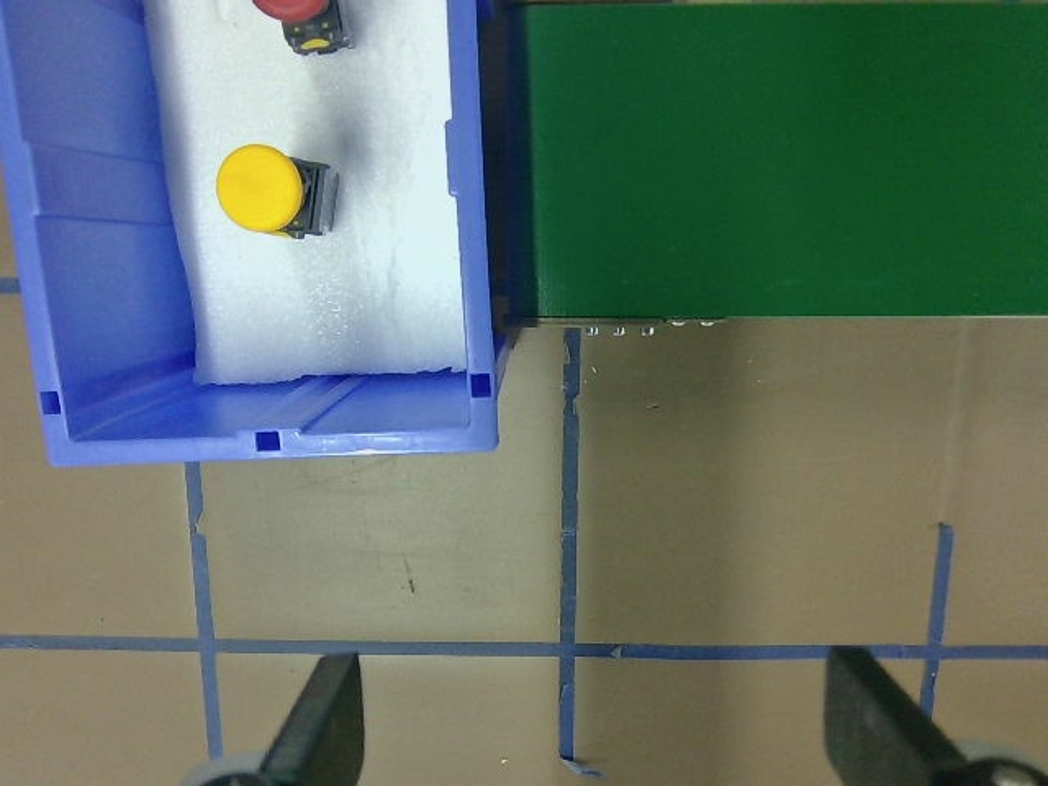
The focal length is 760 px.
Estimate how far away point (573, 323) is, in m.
0.39
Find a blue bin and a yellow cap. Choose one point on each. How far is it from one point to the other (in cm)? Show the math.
Blue bin: pixel (100, 266), depth ≈ 36.4 cm
Yellow cap: pixel (259, 180), depth ≈ 34.1 cm
Difference across the image ≈ 9.1 cm
Depth difference = 36.4 - 34.1 = 2.3 cm
Total distance = sqrt(difference across the image^2 + depth difference^2) = sqrt(9.1^2 + 2.3^2) = 9.4 cm
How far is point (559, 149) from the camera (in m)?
0.37
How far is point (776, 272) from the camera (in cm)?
38.1
